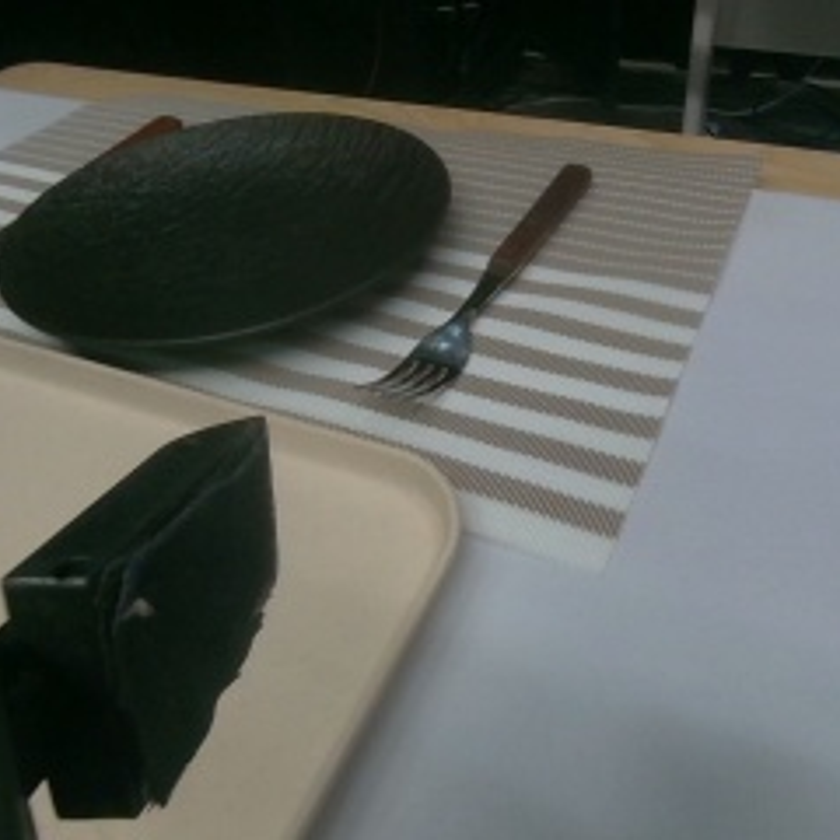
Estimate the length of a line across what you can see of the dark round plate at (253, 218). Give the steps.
Actual size ≈ 20.2 cm
Edges: (3, 290), (446, 171)
Size in pixels = √((446 − 3)² + (290 − 171)²) = 459 px
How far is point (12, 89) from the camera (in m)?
0.600
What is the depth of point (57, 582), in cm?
6.0
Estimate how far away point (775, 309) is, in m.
0.318
